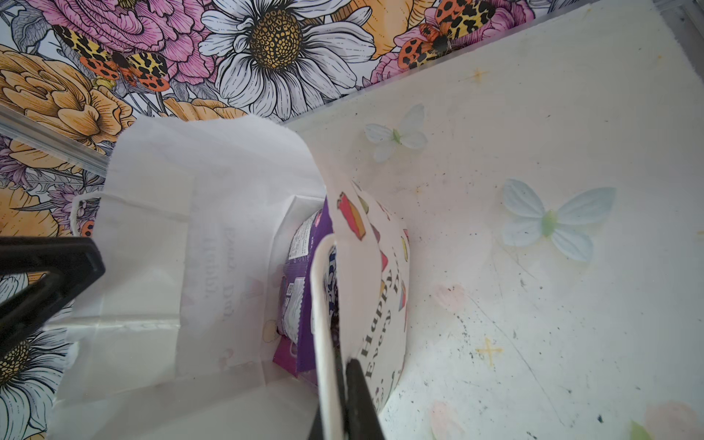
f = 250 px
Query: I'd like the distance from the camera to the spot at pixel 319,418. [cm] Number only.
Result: 6.4
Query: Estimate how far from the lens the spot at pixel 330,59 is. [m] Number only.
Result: 0.446
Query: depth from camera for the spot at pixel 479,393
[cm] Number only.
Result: 26.8
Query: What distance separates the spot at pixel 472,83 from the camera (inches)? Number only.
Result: 15.1
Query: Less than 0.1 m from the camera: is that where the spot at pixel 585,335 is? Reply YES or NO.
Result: NO
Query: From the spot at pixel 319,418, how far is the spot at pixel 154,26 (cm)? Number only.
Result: 56.8
